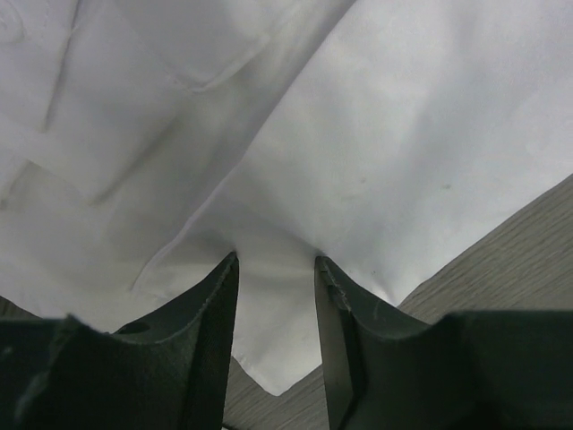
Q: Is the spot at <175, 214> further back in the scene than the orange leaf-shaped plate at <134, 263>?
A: This image doesn't seem to have an orange leaf-shaped plate in it.
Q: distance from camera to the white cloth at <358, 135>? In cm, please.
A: That's 11.3 cm.
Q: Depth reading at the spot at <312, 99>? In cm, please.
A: About 10.7 cm from the camera.
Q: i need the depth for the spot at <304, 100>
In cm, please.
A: 10.7 cm from the camera.
